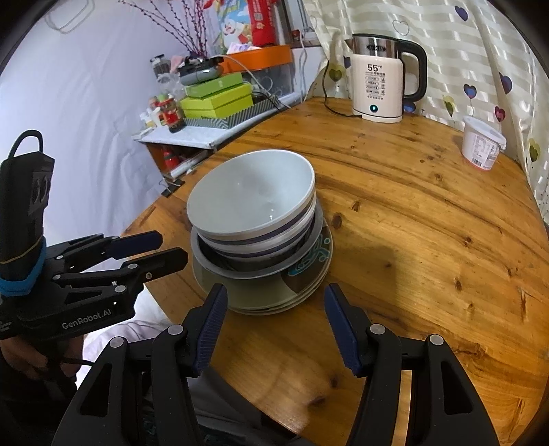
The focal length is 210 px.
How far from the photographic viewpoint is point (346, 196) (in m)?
0.283

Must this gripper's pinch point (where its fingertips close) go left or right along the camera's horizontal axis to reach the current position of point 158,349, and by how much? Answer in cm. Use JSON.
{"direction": "left", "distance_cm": 4.4}

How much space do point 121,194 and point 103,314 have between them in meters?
1.164

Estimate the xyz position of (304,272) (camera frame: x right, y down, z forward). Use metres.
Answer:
(0.028, 0.036, 0.186)

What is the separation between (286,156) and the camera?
19.2 cm

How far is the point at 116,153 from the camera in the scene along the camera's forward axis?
81.8 cm

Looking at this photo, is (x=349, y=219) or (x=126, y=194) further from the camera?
(x=126, y=194)

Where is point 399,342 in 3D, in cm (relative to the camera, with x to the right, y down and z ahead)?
(4.8, 4.2, 6.2)

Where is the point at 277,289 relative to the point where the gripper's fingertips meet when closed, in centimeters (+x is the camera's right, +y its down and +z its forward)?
(0.2, 1.3, 5.1)

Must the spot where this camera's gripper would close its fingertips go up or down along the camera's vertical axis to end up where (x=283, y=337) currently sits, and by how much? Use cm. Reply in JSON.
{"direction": "down", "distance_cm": 6.2}

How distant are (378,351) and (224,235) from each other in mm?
113

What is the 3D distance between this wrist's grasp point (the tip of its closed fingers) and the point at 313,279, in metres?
0.060

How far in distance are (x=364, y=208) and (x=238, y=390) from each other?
0.260 metres

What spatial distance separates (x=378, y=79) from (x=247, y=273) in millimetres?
508

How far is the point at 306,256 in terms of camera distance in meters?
0.198

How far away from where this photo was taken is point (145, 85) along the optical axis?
2.448 feet

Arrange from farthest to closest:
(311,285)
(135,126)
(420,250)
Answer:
(135,126) → (420,250) → (311,285)

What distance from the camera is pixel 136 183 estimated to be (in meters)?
0.985

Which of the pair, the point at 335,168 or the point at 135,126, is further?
the point at 135,126

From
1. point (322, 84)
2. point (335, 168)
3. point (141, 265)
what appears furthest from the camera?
point (322, 84)

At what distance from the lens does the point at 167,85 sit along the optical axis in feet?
2.229

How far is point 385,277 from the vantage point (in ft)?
0.645

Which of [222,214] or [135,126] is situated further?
[135,126]

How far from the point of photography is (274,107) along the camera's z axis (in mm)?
622

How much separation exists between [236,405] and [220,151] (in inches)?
19.56

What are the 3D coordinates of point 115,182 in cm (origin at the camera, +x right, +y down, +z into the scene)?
(-85.3, -27.2, 88.0)

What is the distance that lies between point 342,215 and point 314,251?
3.49 inches
